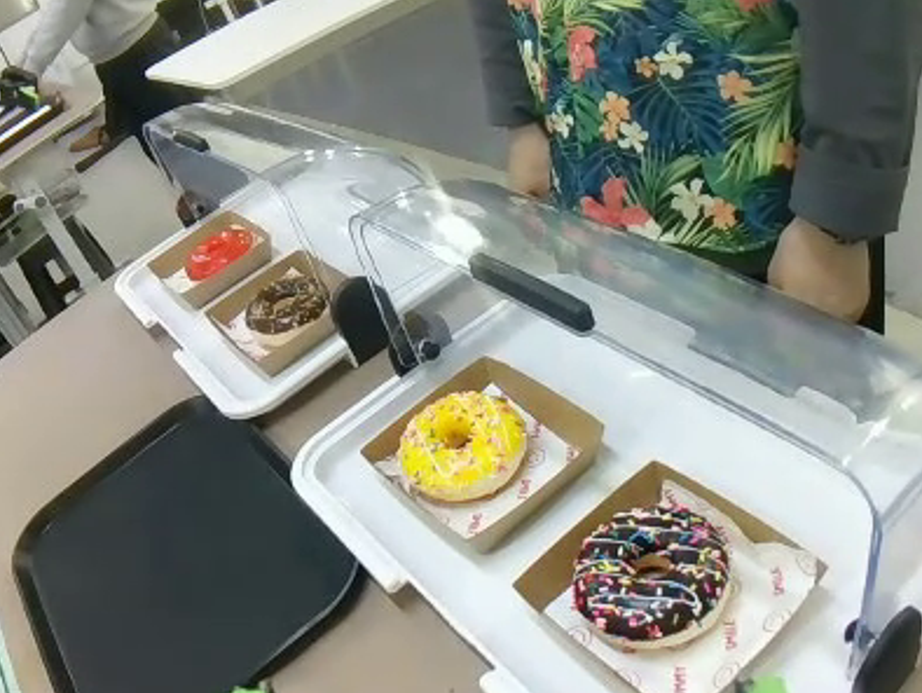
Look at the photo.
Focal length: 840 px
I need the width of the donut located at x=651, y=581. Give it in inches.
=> 3.6 inches
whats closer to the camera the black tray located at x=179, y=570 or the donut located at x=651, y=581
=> The donut
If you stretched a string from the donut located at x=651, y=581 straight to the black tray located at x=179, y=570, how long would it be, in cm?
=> 38.9 centimetres
